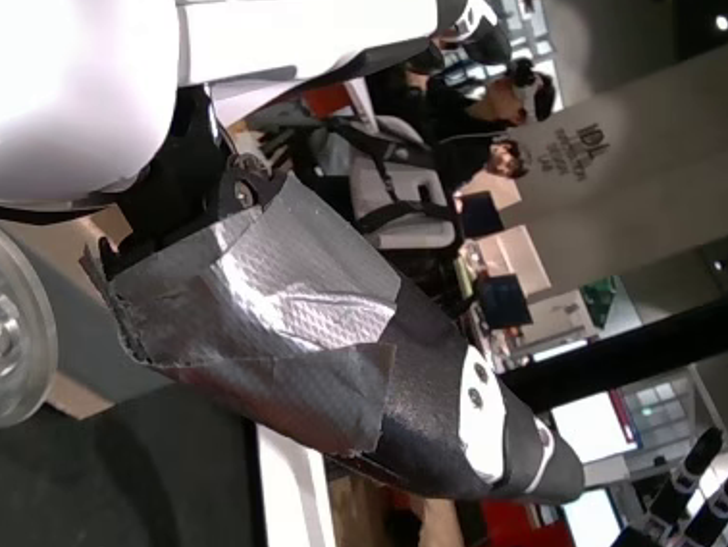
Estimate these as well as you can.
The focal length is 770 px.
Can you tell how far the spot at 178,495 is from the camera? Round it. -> 48 cm
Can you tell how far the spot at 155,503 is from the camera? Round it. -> 45 cm
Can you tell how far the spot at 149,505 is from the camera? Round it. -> 44 cm
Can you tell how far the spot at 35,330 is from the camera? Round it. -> 19 cm
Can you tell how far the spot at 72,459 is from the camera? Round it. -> 39 cm
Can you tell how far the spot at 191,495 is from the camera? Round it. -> 49 cm
